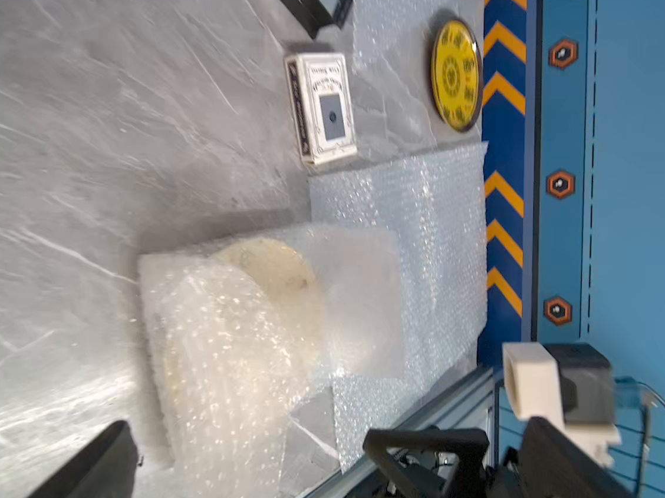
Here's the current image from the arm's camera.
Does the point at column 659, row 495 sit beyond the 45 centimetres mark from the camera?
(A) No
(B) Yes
B
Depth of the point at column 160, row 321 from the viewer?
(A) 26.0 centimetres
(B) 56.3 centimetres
A
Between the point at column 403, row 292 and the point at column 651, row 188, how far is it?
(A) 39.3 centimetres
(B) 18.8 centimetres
A
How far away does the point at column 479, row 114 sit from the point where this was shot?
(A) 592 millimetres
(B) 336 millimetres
A
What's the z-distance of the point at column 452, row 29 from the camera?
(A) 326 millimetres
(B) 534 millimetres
B
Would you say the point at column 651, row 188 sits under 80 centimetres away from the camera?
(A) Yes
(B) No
A
